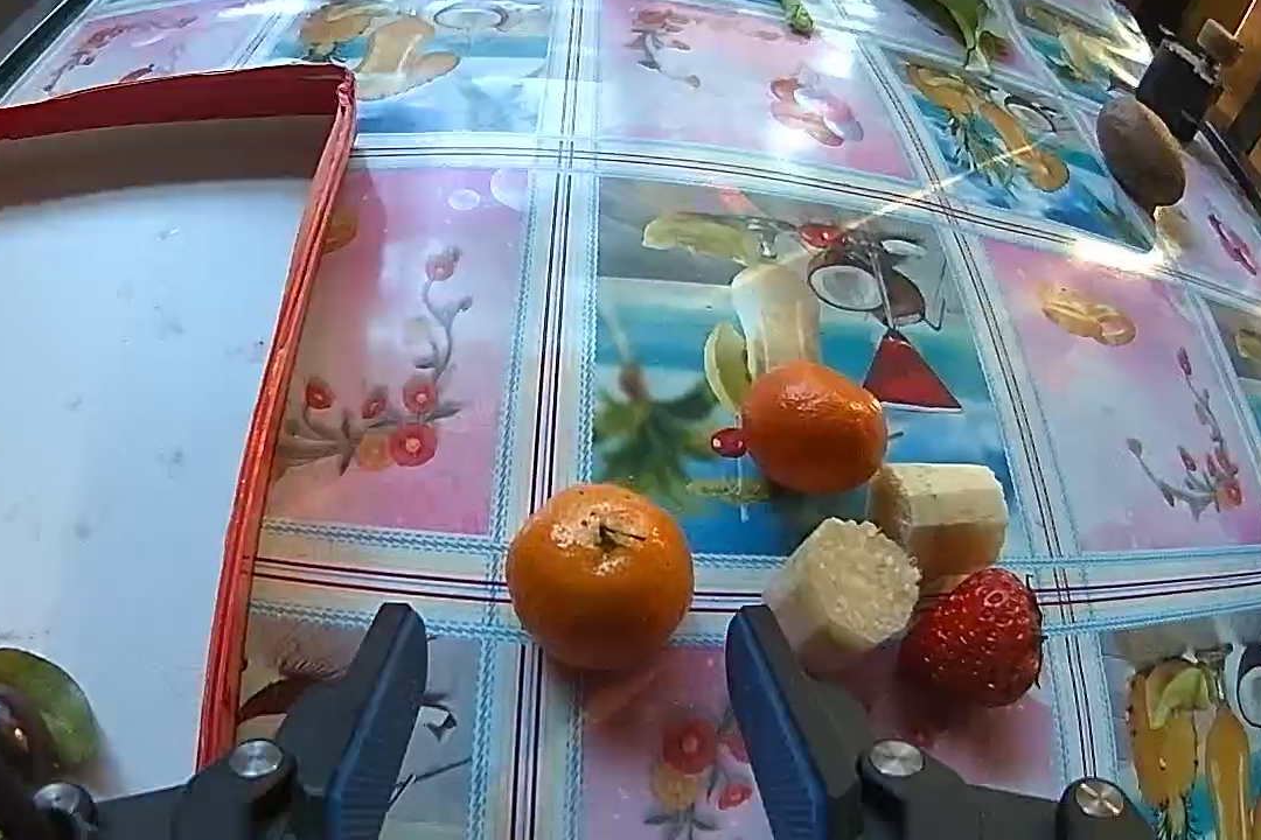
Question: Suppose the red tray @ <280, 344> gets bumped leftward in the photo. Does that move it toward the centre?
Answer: no

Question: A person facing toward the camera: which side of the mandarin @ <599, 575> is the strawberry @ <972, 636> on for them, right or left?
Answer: left

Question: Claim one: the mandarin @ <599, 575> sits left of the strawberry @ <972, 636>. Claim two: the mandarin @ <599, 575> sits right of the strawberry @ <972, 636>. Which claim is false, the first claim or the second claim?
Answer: the second claim

